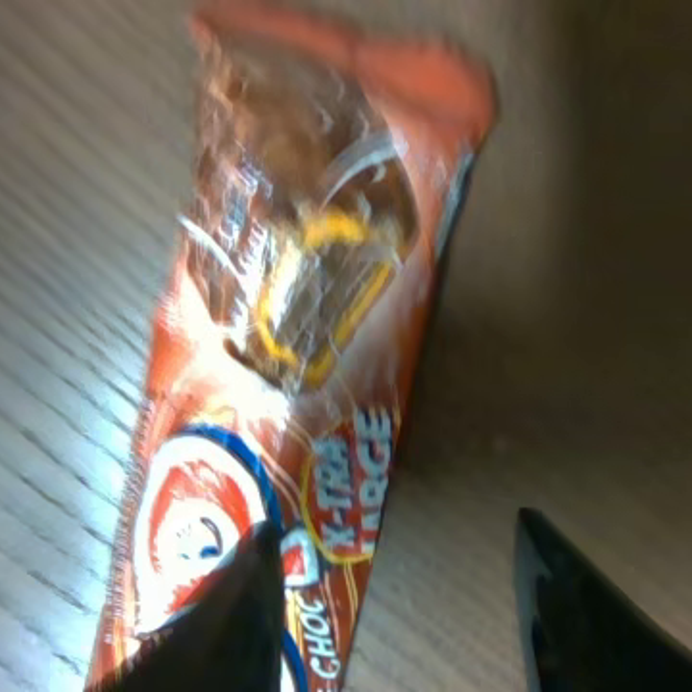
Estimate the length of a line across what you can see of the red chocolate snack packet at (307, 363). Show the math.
Real span ~ 4.5 cm
Opposite edges: (153, 340), (411, 380)
Span in the image = sqrt((411 - 153)**2 + (380 - 340)**2) = 261 px
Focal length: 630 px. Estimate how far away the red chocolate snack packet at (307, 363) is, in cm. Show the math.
Depth = focal length * real span / span in the image = 630 * 4.5 / 261 = 10.9 cm
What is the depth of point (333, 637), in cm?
10.3
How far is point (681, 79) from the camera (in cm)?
11.2
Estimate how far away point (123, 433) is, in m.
0.117
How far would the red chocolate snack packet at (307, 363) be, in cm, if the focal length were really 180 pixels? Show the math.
Depth = focal length * real span / span in the image = 180 * 4.5 / 261 = 3.1 cm
